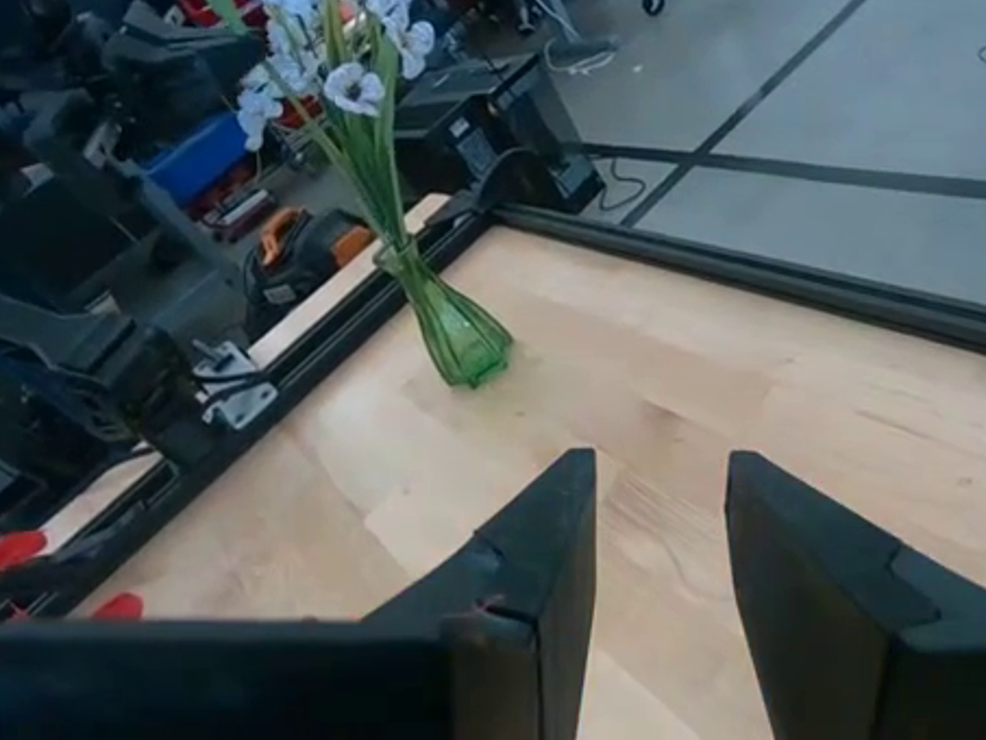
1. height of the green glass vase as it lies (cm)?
About 11.8 cm
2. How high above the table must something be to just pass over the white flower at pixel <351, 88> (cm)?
About 25.0 cm
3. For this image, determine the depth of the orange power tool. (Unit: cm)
About 177.2 cm
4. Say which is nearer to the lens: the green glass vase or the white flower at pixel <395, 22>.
The white flower
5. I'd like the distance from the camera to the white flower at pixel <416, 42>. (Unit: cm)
About 40.8 cm
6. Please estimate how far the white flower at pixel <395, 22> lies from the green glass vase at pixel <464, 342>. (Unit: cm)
About 24.0 cm
